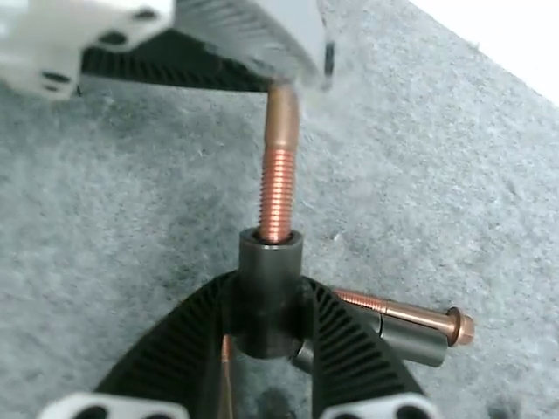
> By how much does the camera's distance to the point at (495, 95) exceed its distance to the point at (509, 209)? Answer in a sentence.
Depth-wise, the point at (495, 95) exceeds the point at (509, 209) by 0.095 meters.
> Estimate the distance between the camera and the sleeved bolt near (410, 326). Answer in a sentence.
Relative to the camera, the sleeved bolt near (410, 326) sits at a depth of 0.187 meters.
> hey which is further back, the sleeve near (270, 297) or the point at (86, 264)
Answer in a sentence.
Looking at the sleeve near (270, 297) and the point at (86, 264), the one further back is the point at (86, 264).
